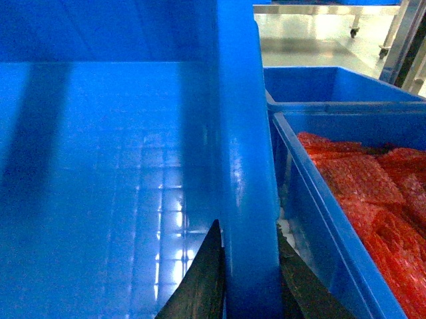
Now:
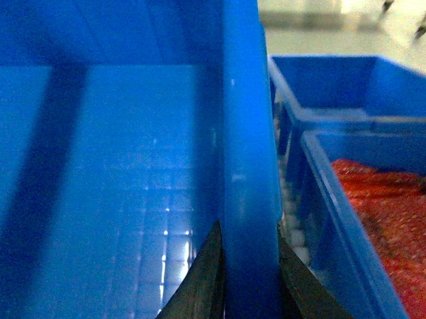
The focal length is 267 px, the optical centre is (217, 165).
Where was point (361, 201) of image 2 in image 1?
[318, 161]
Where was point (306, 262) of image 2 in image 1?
[281, 216]
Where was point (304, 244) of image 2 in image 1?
[280, 204]
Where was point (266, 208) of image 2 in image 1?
on the gripper
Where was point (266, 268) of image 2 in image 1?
on the gripper
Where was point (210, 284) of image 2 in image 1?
on the gripper
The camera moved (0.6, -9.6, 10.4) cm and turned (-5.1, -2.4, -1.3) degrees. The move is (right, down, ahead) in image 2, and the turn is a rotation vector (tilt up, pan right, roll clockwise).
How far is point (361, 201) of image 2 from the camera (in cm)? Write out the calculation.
In image 1: (318, 161)
Lens distortion: small
Corrected for the turn = (318, 161) rotated by (5.1, 2.4, 1.3) degrees = (332, 139)
Disparity in y = 139 − 201 = -62 px
Pixels from centre = 139 − 165 = -26 px
Depth = (focal length × move down − pixels from centre × move ahead) ÷ disparity = (267 × (-9.6) − (-26) × 10.4) ÷ (-62) = (-2563.2 − (-270.4)) ÷ (-62) = -2292.8 ÷ (-62) = 37.0 cm
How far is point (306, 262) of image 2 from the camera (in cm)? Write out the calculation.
In image 1: (281, 216)
Lens distortion: small
Corrected for the turn = (281, 216) rotated by (5.1, 2.4, 1.3) degrees = (291, 194)
Disparity in y = 194 − 262 = -68 px
Pixels from centre = 194 − 165 = 29 px
Depth = (focal length × move down − pixels from centre × move ahead) ÷ disparity = (267 × (-9.6) − 29 × 10.4) ÷ (-68) = (-2563.2 − 301.6) ÷ (-68) = -2864.8 ÷ (-68) = 42.1 cm
